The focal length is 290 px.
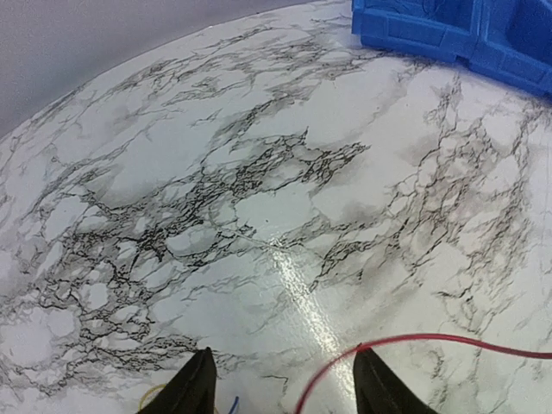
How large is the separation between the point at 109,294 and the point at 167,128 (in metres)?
0.167

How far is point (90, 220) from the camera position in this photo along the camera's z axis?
0.223m

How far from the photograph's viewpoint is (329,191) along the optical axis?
0.725ft

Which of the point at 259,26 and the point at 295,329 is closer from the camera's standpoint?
the point at 295,329

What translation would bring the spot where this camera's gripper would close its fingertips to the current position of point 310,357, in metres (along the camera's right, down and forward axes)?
(0.017, 0.036, 0.072)

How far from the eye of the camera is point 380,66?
0.983ft

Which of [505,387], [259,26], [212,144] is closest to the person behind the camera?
[505,387]

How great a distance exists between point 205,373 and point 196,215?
0.495ft

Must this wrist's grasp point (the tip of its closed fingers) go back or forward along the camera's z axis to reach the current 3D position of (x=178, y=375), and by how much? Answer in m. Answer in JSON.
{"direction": "back", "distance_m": 0.022}

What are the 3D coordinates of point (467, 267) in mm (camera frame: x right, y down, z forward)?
(137, 41, 183)

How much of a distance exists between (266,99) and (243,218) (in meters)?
0.134

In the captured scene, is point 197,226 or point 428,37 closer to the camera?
point 197,226

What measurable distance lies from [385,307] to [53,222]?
29.9 cm

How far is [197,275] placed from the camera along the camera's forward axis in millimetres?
195

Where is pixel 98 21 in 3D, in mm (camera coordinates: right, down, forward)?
(-265, -277, 302)

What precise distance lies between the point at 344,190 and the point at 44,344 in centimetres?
28.1

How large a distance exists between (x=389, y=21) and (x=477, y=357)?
33.9cm

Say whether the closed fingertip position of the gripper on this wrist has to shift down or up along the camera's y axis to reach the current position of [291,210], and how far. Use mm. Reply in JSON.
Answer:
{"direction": "up", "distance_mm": 55}

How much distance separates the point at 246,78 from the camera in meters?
0.298

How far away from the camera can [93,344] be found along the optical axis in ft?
0.562

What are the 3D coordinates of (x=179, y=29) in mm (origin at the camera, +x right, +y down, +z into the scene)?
(-162, -291, 381)

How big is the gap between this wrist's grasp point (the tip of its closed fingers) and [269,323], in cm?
8.6

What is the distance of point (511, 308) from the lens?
0.164 metres

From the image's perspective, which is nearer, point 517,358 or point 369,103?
point 517,358

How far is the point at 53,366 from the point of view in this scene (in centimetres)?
16.1

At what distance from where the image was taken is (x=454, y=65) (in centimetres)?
30.4

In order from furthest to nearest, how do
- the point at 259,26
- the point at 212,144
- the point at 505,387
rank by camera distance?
the point at 259,26, the point at 212,144, the point at 505,387
